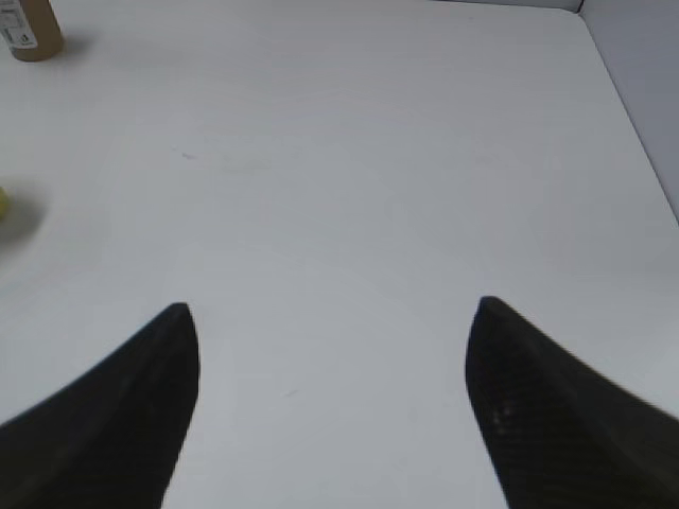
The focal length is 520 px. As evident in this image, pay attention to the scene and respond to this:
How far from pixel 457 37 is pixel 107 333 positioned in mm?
455

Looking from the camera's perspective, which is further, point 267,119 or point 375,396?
point 267,119

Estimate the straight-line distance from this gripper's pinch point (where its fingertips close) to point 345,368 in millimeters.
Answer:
217

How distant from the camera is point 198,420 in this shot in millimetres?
307

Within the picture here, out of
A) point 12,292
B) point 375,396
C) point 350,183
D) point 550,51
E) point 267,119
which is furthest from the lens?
point 550,51

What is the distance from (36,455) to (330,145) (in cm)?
40.7

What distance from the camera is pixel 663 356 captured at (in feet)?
1.14

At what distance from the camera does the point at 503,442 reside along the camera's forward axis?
104 mm

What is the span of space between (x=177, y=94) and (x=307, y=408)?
0.32 m

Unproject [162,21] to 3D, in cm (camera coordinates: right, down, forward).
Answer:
(-19.1, -22.8, 56.1)

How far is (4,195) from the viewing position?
0.39m

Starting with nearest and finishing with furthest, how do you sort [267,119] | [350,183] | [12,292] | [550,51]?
[12,292], [350,183], [267,119], [550,51]

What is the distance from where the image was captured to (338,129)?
0.47 meters

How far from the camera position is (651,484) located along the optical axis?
0.06 m

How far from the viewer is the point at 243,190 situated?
1.376 ft

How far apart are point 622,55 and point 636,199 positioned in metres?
0.18

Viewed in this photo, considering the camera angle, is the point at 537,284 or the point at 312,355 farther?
the point at 537,284

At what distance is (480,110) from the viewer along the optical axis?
0.49 metres

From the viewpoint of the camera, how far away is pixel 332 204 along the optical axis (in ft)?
1.36

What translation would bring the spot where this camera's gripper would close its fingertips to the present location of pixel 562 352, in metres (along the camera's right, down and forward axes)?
(0.042, -0.004, -0.025)

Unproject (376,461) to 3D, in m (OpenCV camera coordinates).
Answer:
(0.020, 0.129, 0.297)

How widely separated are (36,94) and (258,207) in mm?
248

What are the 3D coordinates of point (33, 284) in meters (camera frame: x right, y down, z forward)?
(-0.210, 0.034, 0.358)

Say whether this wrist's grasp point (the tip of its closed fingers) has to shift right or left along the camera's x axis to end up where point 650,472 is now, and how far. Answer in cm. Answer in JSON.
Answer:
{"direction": "right", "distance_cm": 3.7}

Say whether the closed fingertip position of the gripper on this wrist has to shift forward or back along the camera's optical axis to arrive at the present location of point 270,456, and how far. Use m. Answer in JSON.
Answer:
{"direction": "forward", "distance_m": 0.175}

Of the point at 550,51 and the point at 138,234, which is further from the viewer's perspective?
the point at 550,51
